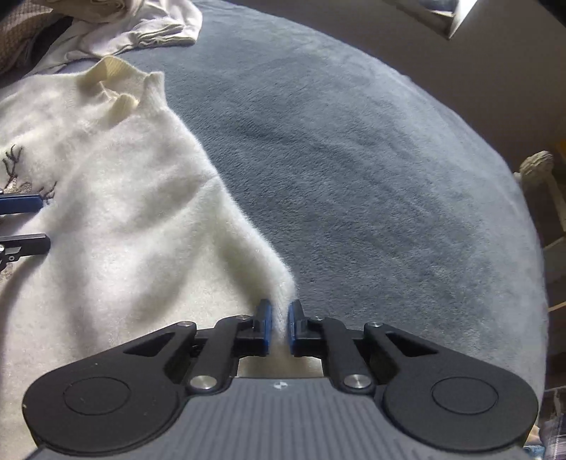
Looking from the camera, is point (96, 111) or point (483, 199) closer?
point (96, 111)

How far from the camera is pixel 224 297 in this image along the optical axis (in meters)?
0.143

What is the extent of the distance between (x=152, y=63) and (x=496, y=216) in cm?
57.4

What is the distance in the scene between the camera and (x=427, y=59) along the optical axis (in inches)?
33.31

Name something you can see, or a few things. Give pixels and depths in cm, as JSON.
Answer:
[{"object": "sweater", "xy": [141, 219], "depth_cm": 14.9}]

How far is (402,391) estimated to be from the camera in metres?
0.050

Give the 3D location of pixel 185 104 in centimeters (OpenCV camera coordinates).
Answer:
(-10.2, -14.7, 24.0)

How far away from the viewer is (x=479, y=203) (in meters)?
0.326

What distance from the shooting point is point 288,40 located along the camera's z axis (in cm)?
38.7

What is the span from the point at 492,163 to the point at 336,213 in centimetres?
48.9

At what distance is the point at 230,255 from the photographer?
5.94 inches

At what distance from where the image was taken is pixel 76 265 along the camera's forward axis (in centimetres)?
12.4

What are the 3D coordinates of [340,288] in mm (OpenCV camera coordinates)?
(45, 36, 198)

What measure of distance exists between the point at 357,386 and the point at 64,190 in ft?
0.682

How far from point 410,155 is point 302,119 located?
0.153 metres

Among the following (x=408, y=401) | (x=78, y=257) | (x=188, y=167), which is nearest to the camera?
(x=408, y=401)

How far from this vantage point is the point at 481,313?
23.5 cm

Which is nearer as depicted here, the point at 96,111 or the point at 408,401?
the point at 408,401
